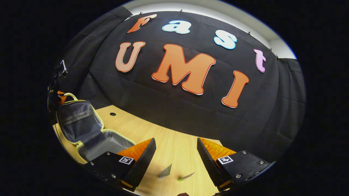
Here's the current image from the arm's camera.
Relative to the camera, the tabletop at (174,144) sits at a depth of 20.7 inches.
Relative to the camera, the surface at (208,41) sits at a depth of 18.6 inches.
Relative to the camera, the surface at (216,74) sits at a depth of 20.8 inches.
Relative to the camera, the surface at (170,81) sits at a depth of 22.8 inches.
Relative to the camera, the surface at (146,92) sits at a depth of 24.6 inches.
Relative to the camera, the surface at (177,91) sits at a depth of 23.4 inches.
